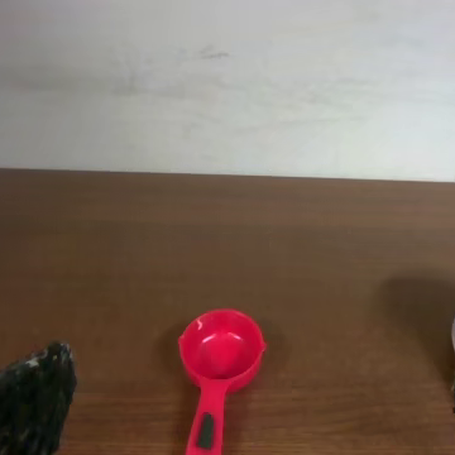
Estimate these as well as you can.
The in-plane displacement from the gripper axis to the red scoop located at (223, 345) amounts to 4 centimetres to the left and 14 centimetres down.
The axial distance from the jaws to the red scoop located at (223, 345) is 17 centimetres.
